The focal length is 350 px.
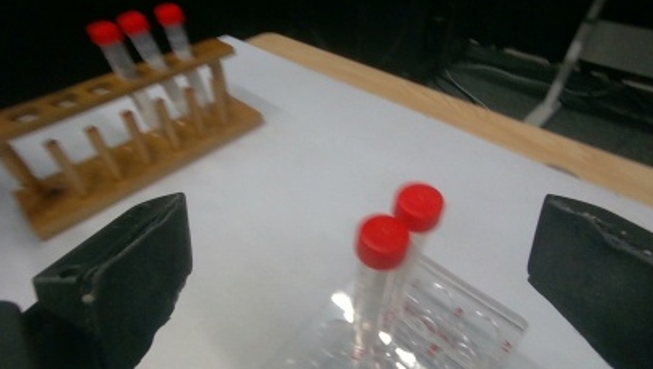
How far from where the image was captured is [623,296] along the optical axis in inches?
2.56

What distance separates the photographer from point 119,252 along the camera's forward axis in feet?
0.200

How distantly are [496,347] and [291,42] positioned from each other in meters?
0.608

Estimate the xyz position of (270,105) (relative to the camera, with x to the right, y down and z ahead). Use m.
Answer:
(-0.072, -0.102, 0.447)

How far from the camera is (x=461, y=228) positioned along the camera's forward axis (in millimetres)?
298

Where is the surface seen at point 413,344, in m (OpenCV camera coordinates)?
(0.040, 0.074, 0.161)

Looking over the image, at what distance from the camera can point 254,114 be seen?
0.401 m

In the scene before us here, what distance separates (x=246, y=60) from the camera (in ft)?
1.789

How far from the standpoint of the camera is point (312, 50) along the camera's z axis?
0.620m

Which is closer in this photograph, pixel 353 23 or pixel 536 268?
pixel 536 268

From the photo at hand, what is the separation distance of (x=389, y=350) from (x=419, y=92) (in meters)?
0.417

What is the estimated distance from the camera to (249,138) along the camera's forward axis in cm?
39.4

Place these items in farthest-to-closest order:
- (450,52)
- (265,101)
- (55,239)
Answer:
(450,52), (265,101), (55,239)

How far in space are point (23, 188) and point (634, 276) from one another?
0.419m

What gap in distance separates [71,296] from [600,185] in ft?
1.461

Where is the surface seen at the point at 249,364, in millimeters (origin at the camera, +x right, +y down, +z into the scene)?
(-49, 115, 219)

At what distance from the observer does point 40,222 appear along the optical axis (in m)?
0.288

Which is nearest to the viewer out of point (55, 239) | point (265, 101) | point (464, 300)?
point (464, 300)

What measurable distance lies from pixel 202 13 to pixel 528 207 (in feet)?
4.134

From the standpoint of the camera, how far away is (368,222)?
0.139 meters

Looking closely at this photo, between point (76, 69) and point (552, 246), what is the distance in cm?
127.4

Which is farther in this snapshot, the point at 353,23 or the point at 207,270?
the point at 353,23

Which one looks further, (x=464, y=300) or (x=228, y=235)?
(x=228, y=235)
